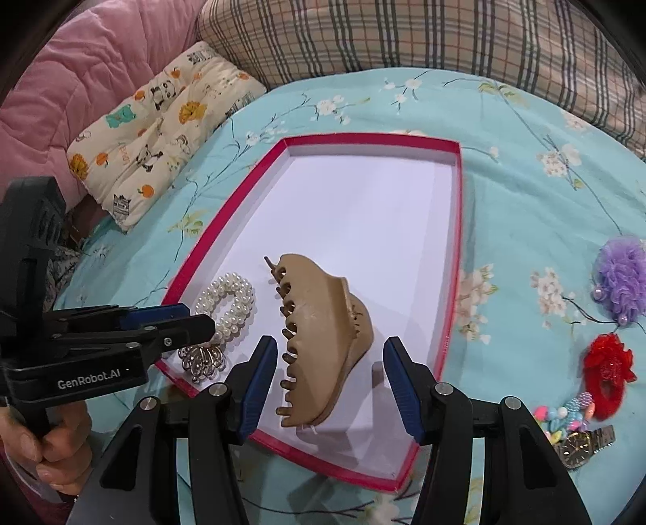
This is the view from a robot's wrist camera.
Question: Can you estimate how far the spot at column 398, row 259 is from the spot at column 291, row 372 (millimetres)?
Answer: The distance of the spot at column 291, row 372 from the spot at column 398, row 259 is about 111 millimetres.

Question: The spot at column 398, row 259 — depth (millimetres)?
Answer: The camera sees the spot at column 398, row 259 at a depth of 181 millimetres.

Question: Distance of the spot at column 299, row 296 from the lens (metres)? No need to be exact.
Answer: The spot at column 299, row 296 sits 0.15 metres from the camera.

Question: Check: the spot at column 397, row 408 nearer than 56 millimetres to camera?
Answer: No.

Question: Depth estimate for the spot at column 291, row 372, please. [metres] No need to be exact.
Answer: In this image, the depth of the spot at column 291, row 372 is roughly 0.13 metres.

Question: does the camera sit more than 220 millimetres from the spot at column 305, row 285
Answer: No.

